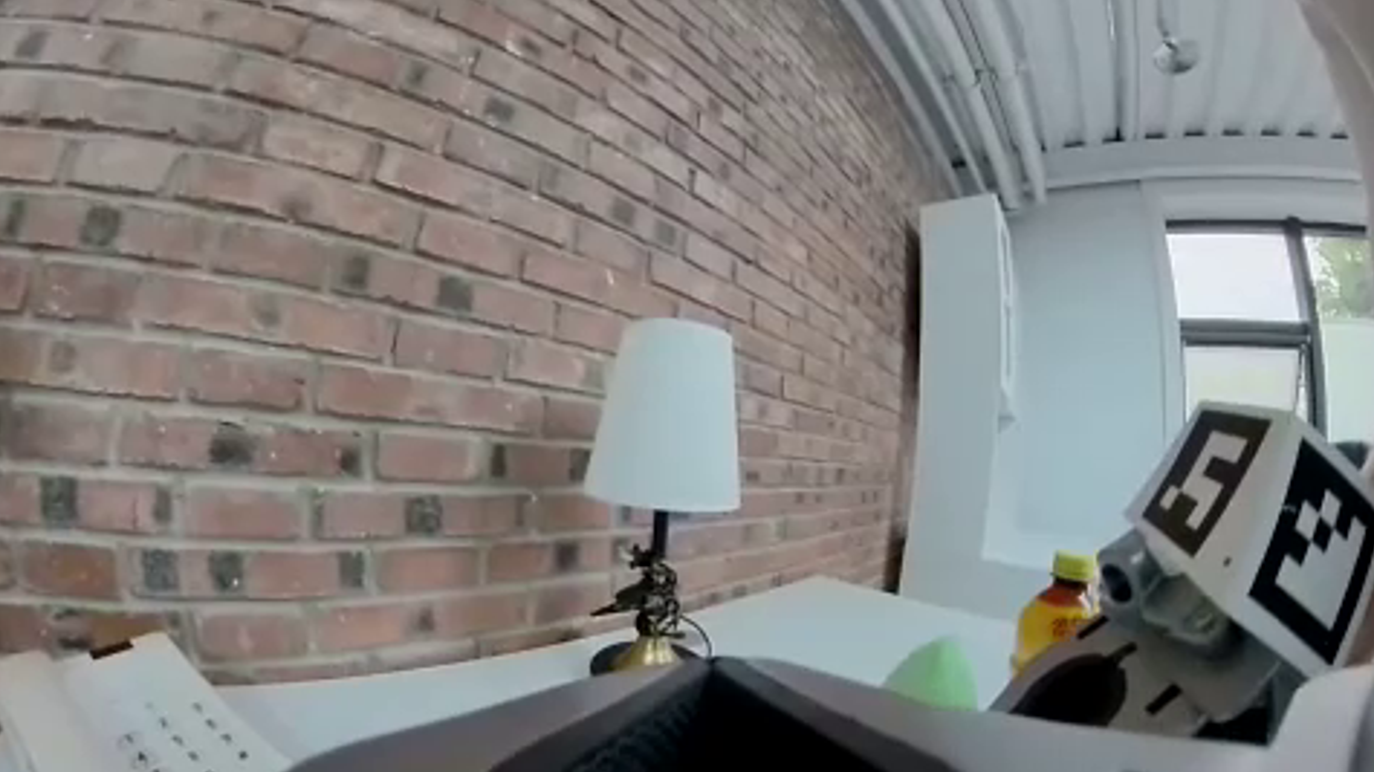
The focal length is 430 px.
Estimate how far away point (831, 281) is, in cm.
102.1
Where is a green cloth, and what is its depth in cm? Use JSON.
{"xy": [938, 675], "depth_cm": 17.5}
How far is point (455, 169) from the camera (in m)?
0.391
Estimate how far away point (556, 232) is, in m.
0.494
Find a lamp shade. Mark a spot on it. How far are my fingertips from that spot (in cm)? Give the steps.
Where the fingertips would meet: pixel (746, 651), depth ≈ 11.0 cm
Lamp shade: pixel (669, 412), depth ≈ 38.8 cm
Forward = object depth - fingertip depth = 38.8 - 11.0 = 27.8 cm
Right of the fingertips ≈ -5.0 cm
Down from the fingertips ≈ -8.9 cm
Straight-line distance = √(forward² + right² + down²) = √(27.8² + (-5.0)² + (-8.9)²) = 29.6 cm
